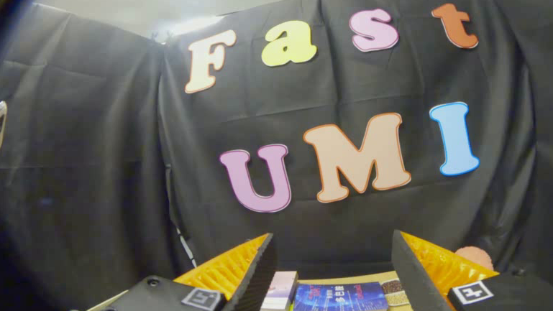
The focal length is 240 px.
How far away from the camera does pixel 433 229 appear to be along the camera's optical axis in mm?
725

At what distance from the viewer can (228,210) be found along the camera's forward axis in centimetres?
102.4

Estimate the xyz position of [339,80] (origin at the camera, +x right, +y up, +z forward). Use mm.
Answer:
(226, 326, 819)

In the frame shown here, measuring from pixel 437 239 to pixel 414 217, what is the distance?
160 mm

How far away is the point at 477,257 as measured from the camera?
1.373 feet

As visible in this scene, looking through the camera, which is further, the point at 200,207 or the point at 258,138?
the point at 200,207

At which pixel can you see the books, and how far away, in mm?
(339, 299), 542 mm

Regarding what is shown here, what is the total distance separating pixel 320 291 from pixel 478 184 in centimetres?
73.2

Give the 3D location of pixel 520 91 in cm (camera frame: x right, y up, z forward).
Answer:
(94.0, 29.9, 52.0)

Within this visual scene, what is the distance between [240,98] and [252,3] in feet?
2.281

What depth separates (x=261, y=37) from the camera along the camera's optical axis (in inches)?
36.36

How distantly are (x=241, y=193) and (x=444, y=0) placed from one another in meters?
1.372

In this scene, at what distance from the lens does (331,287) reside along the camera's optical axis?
0.618m

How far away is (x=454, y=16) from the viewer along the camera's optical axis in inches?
24.65

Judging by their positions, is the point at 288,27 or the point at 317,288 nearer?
the point at 317,288

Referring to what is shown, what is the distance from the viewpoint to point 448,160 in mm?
697

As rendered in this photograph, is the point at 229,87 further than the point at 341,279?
Yes

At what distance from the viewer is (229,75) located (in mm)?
979
